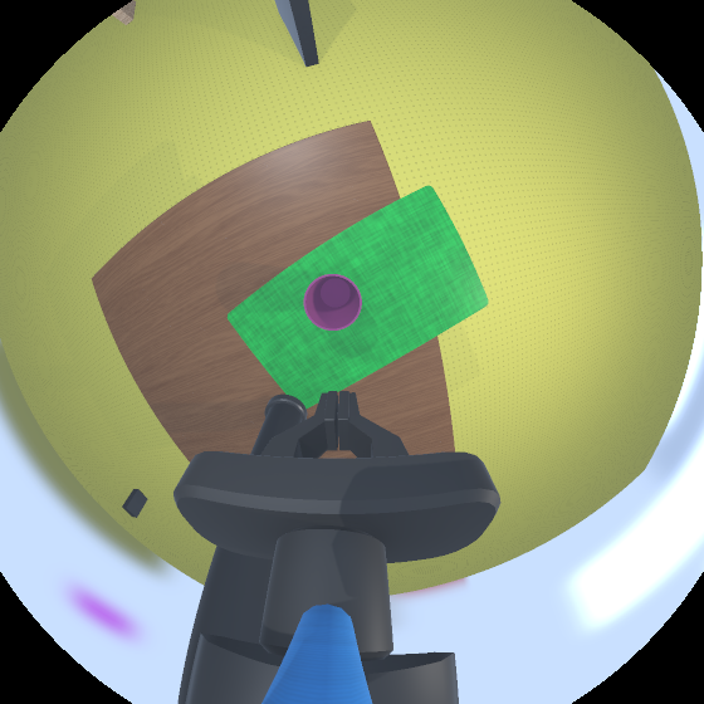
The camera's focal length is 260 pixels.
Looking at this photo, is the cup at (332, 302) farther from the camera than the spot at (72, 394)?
no
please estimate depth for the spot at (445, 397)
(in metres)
0.53
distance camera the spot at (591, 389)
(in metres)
1.31
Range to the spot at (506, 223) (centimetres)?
93
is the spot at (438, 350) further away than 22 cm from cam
yes
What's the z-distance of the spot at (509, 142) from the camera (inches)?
30
